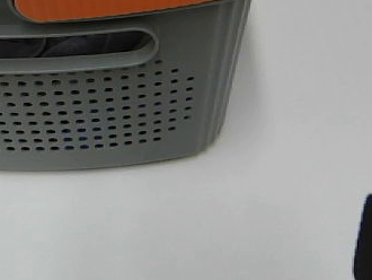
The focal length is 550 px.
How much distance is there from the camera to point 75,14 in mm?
265

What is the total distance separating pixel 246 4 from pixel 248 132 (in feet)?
0.507

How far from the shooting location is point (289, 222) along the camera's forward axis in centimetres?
40.0

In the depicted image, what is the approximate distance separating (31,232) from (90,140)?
0.077m

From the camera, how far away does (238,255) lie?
384mm

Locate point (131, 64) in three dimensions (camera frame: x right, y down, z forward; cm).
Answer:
(-3.0, -4.2, 30.7)

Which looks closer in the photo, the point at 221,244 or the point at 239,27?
the point at 239,27

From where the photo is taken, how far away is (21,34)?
10.99 inches

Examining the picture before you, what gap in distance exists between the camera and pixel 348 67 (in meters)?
0.490

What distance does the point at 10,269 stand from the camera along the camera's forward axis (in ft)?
1.212

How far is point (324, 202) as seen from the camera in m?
0.411

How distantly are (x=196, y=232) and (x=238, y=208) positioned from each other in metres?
0.036

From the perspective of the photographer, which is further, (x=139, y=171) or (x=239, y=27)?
(x=139, y=171)

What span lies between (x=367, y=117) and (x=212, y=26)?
206mm

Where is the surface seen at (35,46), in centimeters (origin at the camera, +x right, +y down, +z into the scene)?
(-11.0, -6.8, 39.8)

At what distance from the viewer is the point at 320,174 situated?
0.424m
